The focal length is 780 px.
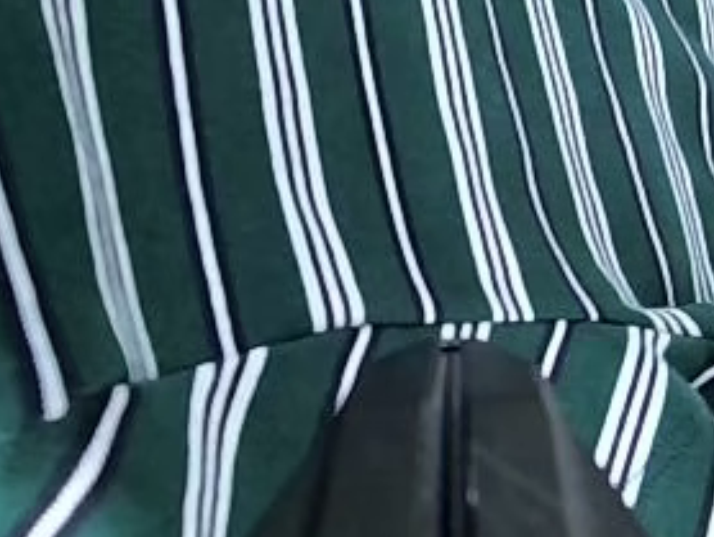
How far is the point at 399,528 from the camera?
6.4 centimetres

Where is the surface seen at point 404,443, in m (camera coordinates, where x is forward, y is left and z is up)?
(0.074, -0.005, -0.017)

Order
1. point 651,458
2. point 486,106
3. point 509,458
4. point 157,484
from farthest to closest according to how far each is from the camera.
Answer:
1. point 486,106
2. point 651,458
3. point 157,484
4. point 509,458

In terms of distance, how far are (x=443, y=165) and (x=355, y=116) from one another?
22 millimetres

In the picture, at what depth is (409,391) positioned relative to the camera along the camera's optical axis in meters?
0.083

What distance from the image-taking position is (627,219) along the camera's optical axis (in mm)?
190

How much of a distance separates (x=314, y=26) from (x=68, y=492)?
10.0 cm

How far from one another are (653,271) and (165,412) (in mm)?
131

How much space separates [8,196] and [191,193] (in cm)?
2.8

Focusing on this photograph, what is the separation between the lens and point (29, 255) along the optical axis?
0.108m

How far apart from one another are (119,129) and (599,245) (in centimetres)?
11.1

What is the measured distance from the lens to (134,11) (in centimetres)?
13.2

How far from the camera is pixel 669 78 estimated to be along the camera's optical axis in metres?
0.221

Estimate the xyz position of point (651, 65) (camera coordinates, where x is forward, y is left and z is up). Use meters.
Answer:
(0.218, -0.082, 0.057)

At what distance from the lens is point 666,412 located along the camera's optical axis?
0.136 meters

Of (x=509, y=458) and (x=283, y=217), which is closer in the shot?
(x=509, y=458)

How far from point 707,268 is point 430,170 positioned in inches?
3.48

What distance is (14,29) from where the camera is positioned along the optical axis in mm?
118

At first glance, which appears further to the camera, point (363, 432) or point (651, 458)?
point (651, 458)

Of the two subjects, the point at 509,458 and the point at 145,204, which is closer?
the point at 509,458

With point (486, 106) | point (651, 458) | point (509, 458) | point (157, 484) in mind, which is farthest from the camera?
point (486, 106)

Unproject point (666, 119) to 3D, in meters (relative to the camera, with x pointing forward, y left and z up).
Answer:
(0.213, -0.085, 0.041)

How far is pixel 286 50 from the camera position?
0.487 ft
